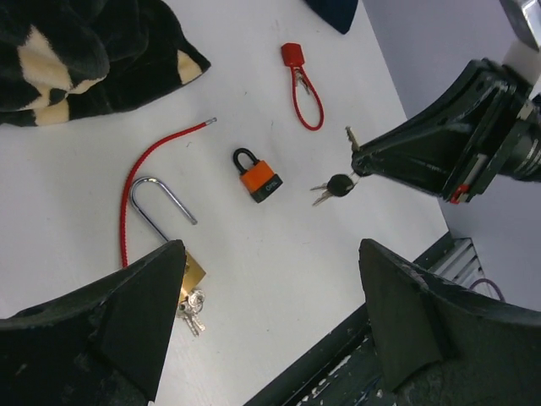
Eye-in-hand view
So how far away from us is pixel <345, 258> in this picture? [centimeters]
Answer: about 51.5 centimeters
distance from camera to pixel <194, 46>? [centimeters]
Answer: about 43.1 centimeters
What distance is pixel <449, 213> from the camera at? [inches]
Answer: about 30.6 inches
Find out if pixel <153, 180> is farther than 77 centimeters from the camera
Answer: no
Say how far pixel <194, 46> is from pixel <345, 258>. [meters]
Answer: about 0.373 meters
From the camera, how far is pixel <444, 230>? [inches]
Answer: about 27.8 inches
